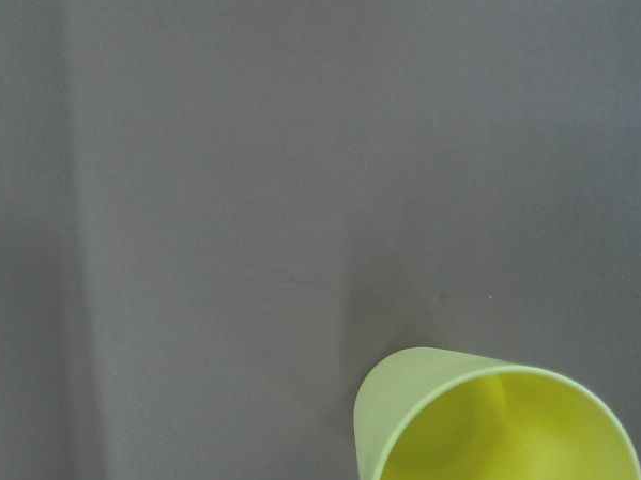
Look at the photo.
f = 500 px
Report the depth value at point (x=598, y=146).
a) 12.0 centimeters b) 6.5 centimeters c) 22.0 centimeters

c

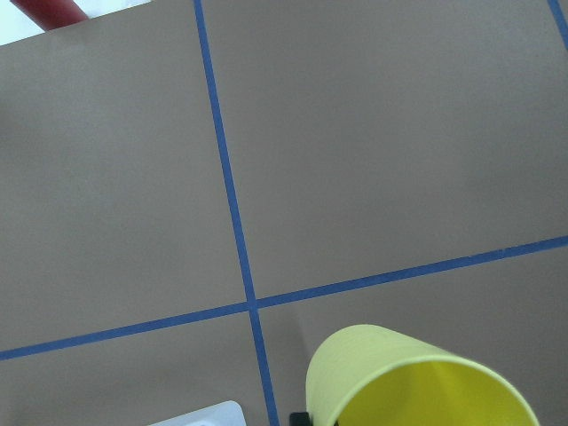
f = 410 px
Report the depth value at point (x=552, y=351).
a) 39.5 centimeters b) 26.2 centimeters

a

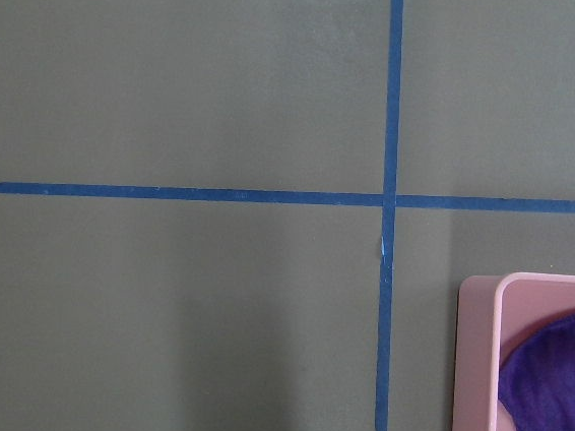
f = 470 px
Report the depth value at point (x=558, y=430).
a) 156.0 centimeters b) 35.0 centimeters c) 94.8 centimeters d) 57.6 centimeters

b

